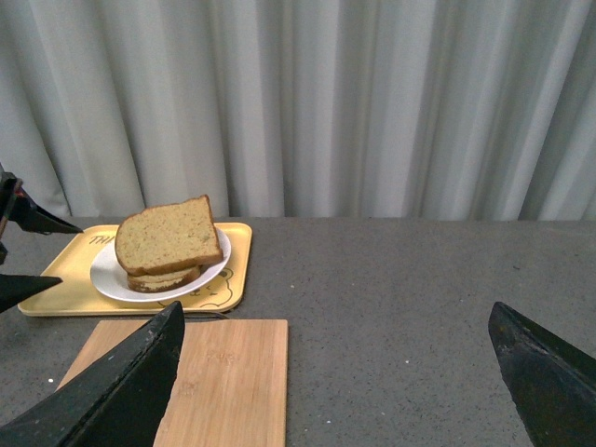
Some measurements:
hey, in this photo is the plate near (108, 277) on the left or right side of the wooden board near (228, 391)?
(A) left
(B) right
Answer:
A
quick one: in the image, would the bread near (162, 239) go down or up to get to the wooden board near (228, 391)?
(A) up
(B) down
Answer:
B
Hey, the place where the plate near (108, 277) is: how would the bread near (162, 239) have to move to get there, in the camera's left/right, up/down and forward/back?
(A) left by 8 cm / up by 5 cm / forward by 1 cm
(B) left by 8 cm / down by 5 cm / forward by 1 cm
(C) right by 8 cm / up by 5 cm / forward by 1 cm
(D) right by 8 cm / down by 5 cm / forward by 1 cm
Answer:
B
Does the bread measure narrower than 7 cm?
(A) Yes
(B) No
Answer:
B
